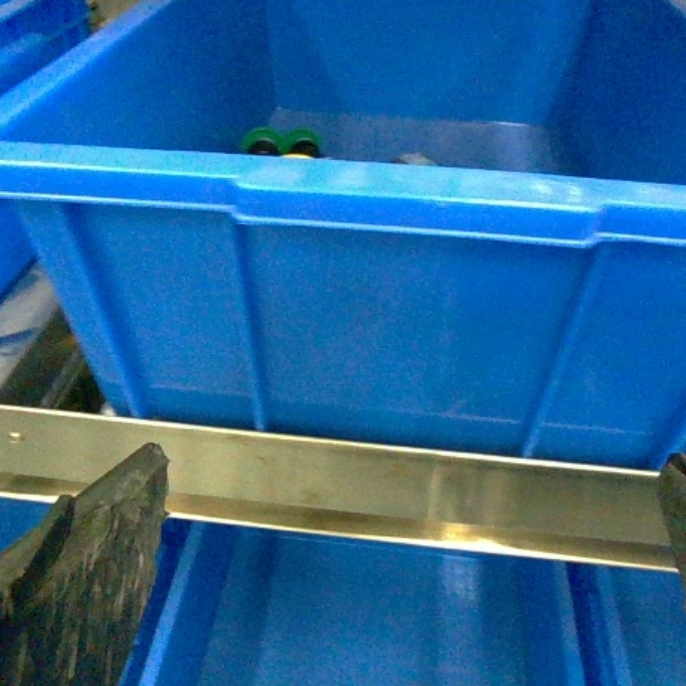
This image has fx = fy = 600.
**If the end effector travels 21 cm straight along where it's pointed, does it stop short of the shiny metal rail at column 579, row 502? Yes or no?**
No

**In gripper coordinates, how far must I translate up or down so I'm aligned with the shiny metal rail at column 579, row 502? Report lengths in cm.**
12.8 cm down

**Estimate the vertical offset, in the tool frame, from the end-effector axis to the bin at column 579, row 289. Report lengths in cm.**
2.3 cm down

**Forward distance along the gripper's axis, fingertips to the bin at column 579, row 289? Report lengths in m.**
~0.115 m

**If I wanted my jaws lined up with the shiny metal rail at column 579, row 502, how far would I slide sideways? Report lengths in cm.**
9.3 cm right

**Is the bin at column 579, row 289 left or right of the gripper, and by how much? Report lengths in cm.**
7.3 cm right

